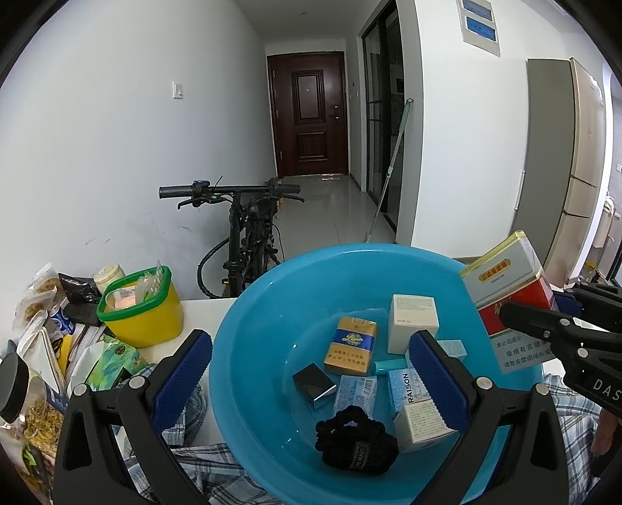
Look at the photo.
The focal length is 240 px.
> Depth estimate for the point at (265, 443), please. Give it in cm.
14.2 centimetres
> Depth estimate for the yellow tub at (142, 310), please. Give it in cm.
26.6 centimetres
> Depth estimate for the point at (406, 443), please. Give it in cm.
16.1 centimetres
> Depth estimate for the point at (313, 359), please. Give it in cm.
28.7 centimetres
> Depth estimate for the point at (112, 278), please. Give it in cm.
34.4 centimetres
> Depth estimate for the point at (307, 418), please. Give it in cm.
21.9 centimetres
> Measure how much further back the point at (337, 171) is relative to the point at (309, 336). Give it in cm.
348.7 centimetres
